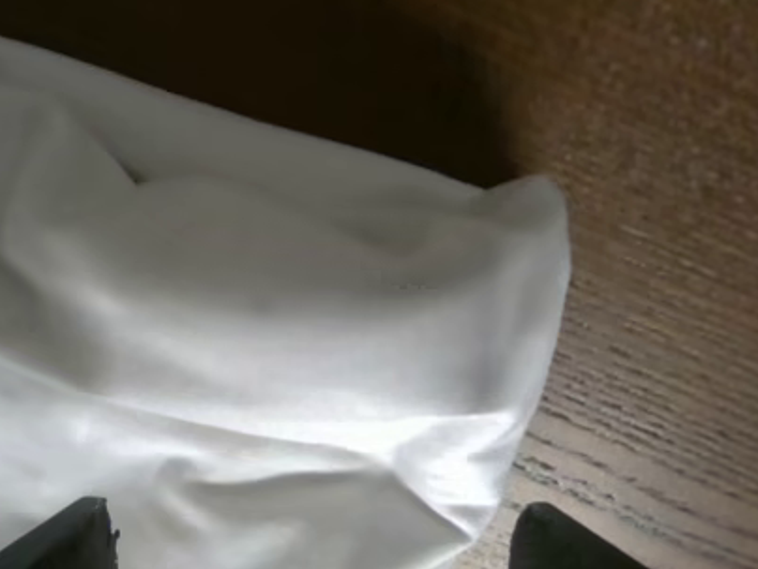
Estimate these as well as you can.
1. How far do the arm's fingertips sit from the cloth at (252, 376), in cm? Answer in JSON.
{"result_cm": 3.4}
